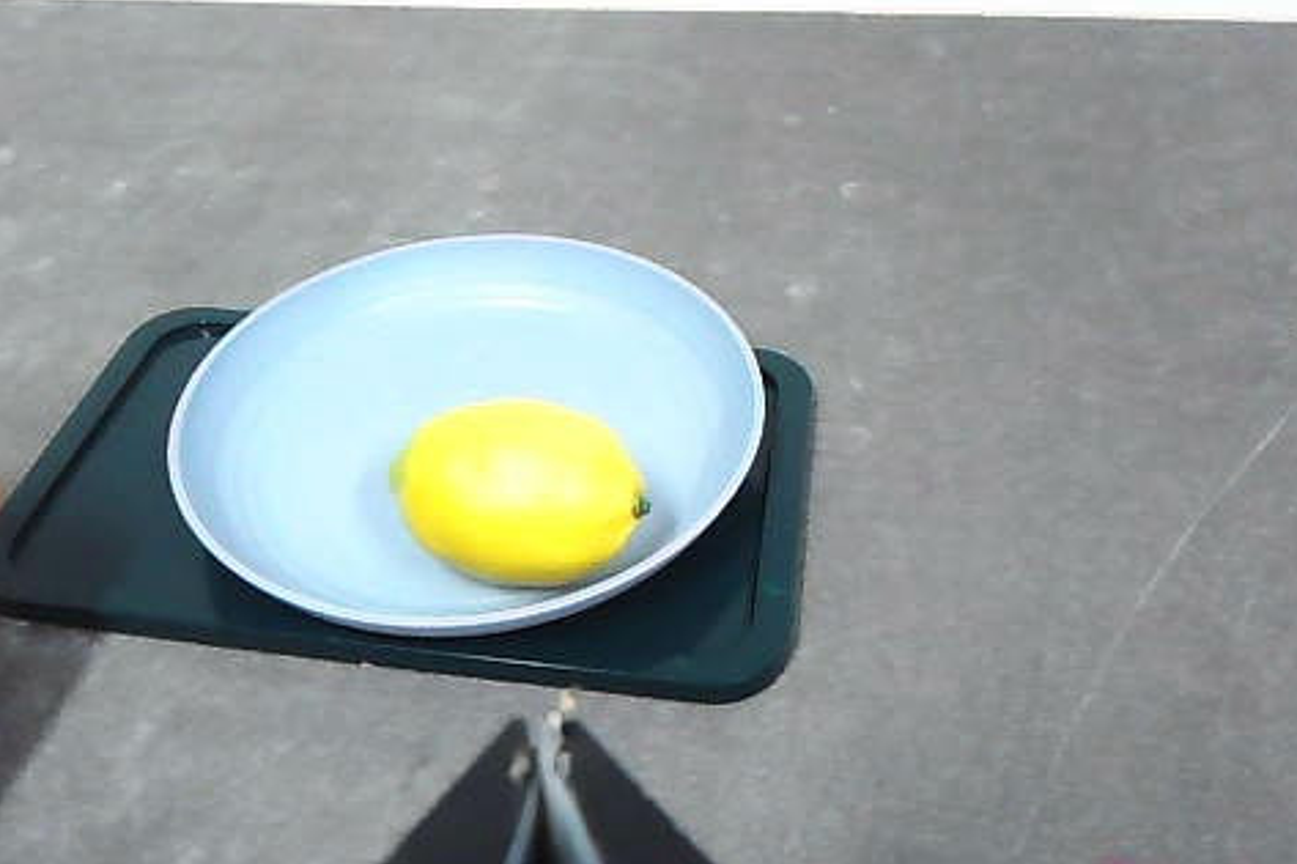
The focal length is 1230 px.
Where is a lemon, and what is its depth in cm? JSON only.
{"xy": [522, 492], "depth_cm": 34.8}
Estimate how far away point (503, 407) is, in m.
0.362
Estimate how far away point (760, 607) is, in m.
0.371
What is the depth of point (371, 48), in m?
0.694
